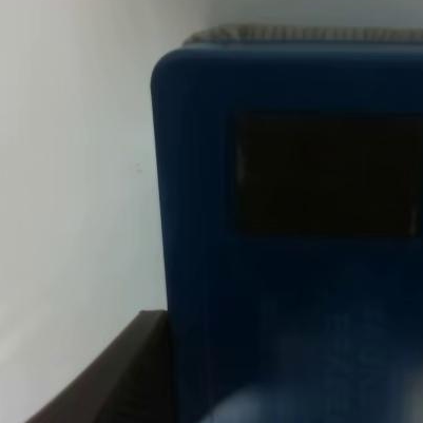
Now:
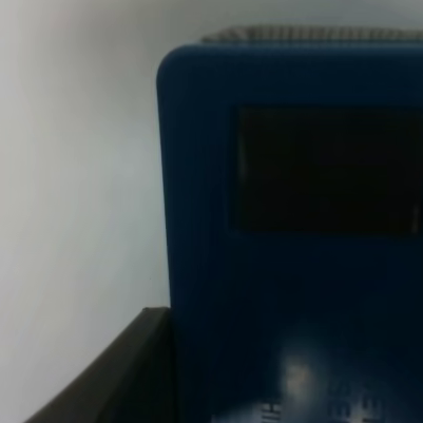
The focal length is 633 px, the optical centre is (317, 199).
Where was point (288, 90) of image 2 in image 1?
moved
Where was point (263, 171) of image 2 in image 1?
moved
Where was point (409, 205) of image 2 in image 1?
moved
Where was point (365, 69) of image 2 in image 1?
moved
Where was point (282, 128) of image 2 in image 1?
moved
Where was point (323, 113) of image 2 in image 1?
moved
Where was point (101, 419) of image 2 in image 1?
on the gripper
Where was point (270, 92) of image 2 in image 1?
moved
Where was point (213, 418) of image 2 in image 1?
moved
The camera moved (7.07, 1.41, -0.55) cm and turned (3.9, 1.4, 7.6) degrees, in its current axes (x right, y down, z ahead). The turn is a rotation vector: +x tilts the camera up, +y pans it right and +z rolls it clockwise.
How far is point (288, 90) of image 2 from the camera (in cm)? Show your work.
Match in image 1: it moved, so can't triangulate
Depth: about 9.3 cm
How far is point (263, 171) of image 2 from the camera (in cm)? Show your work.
Match in image 1: it moved, so can't triangulate
Depth: about 9.6 cm
